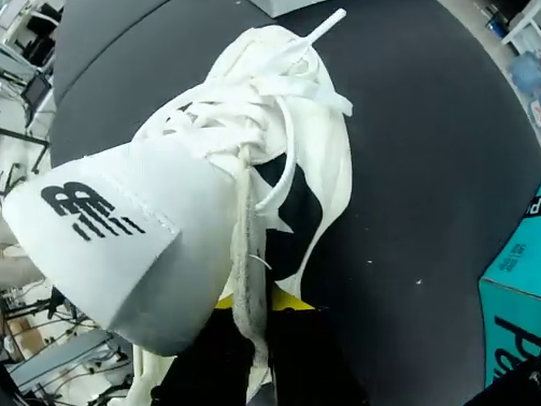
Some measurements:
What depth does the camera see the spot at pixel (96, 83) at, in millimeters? It's about 236 mm away.
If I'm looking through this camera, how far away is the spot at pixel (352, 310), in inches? Maybe 7.2 in.
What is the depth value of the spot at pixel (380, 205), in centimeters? Roughly 18.6 cm from the viewpoint.
